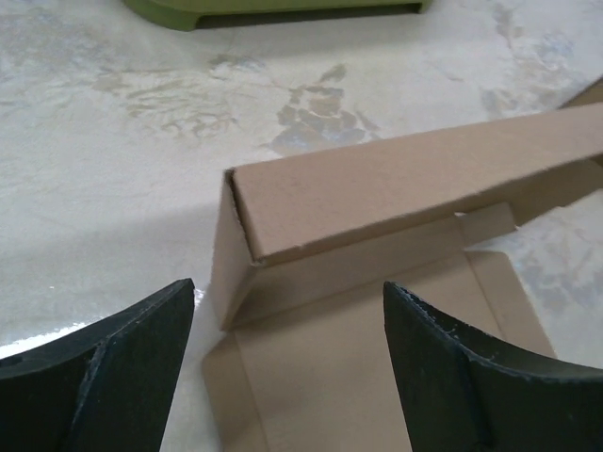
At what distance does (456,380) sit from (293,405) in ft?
0.52

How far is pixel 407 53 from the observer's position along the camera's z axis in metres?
0.36

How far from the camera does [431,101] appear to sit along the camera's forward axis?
1.123 feet

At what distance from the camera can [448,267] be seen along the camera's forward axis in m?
0.28

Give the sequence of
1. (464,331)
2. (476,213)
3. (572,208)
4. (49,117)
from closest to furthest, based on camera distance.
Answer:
(464,331) → (49,117) → (476,213) → (572,208)

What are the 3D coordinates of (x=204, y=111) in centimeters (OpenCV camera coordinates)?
(-7.5, -8.6, 26.7)

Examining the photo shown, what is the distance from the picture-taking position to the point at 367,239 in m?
0.27

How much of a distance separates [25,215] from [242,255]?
170 millimetres

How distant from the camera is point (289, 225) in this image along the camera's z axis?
0.11 meters

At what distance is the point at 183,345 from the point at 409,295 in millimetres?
84

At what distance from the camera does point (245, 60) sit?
0.29 metres

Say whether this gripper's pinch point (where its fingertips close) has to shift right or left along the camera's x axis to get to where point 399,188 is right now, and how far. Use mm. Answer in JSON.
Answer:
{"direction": "right", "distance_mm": 39}

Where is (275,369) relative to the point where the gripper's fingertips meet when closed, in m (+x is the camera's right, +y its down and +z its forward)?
(-0.011, 0.059, 0.070)

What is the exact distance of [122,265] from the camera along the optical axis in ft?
0.70

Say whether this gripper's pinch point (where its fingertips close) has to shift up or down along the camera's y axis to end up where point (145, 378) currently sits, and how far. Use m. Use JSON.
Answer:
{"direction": "down", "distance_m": 0.017}

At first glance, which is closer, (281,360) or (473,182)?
(473,182)

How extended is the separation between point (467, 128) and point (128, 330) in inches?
5.45

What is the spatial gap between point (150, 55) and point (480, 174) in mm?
251

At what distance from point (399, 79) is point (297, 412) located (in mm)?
292

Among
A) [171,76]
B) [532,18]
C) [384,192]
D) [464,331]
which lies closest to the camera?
[464,331]

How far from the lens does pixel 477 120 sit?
1.155 feet

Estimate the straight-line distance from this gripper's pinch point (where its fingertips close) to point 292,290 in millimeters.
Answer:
93

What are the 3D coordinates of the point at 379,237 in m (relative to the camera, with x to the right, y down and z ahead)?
(0.053, 0.006, 0.273)

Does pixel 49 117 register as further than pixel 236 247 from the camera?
Yes

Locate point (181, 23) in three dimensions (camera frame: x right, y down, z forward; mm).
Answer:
(-96, -157, 278)

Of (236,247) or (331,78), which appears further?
(331,78)

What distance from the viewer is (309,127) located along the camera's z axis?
11.41 inches
